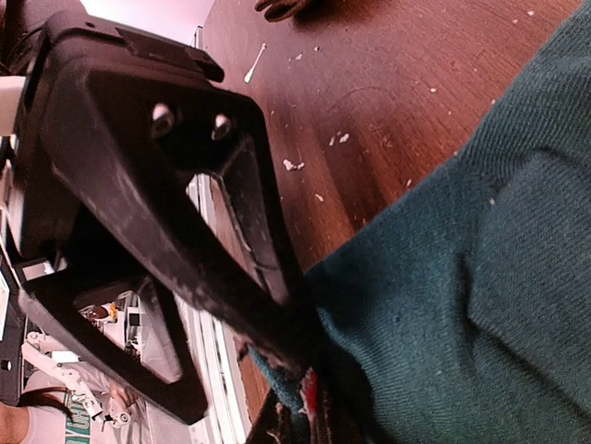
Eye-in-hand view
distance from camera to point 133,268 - 11 cm.
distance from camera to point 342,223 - 10 cm.
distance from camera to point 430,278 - 6 cm.
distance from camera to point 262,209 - 9 cm.
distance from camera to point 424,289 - 6 cm.
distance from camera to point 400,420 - 6 cm.
